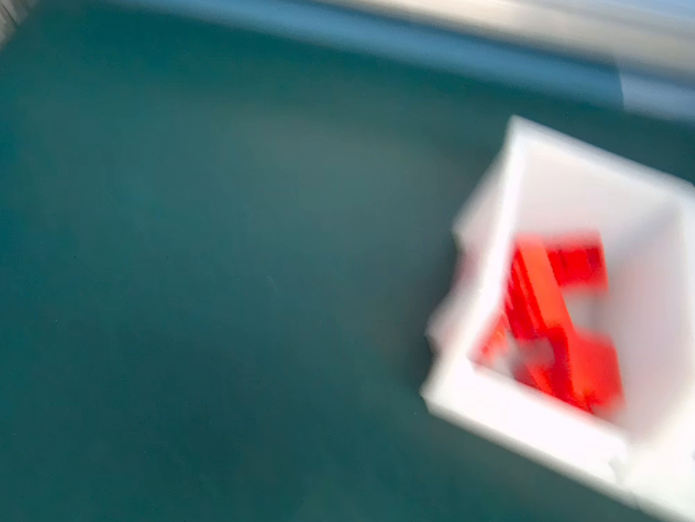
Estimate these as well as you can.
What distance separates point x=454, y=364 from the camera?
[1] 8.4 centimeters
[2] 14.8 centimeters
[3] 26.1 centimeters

[3] 26.1 centimeters

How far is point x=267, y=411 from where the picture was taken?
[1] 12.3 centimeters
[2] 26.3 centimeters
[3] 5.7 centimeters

[2] 26.3 centimeters

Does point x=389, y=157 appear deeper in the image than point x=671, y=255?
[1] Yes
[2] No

[1] Yes

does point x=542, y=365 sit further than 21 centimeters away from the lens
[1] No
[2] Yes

[2] Yes

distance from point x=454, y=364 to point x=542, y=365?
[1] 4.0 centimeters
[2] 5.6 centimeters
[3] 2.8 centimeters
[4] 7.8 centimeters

[4] 7.8 centimeters

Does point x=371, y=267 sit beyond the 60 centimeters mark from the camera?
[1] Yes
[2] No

[2] No

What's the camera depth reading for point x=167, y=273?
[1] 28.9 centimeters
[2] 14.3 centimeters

[1] 28.9 centimeters

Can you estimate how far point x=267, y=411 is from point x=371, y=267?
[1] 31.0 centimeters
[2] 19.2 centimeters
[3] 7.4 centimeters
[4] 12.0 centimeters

[4] 12.0 centimeters

